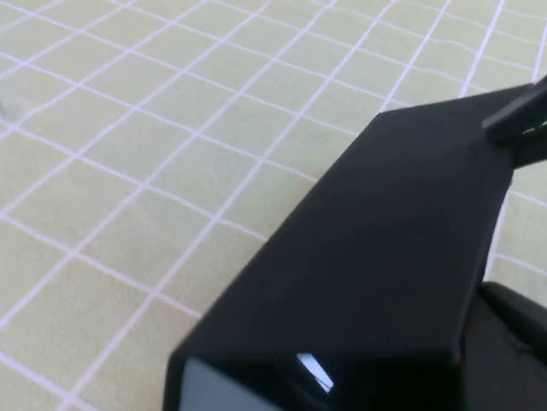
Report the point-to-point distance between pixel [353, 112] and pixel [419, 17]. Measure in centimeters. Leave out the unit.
15

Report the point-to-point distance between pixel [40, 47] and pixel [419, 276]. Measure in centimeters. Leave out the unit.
31

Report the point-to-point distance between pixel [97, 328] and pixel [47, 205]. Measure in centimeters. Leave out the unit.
7

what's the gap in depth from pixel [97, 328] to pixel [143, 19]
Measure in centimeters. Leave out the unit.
17

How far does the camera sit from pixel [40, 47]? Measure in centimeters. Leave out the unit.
33

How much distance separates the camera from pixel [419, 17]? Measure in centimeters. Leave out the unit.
40

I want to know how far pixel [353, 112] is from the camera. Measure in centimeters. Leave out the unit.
31

